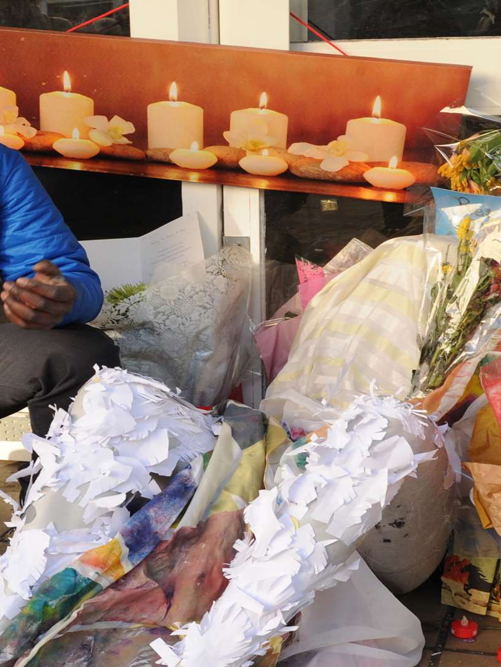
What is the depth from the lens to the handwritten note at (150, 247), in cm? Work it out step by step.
Edge pixels: (92, 267), (202, 238)
Actual span parallel to the image plane ≈ 35.5 cm
Apparent span = √((202 - 92)² + (267 - 238)²) = 114 px
Focal length ≈ 970 px
Distance from the camera = focal length × actual span / apparent span = 970 × 35.5 / 114 = 302.1 cm
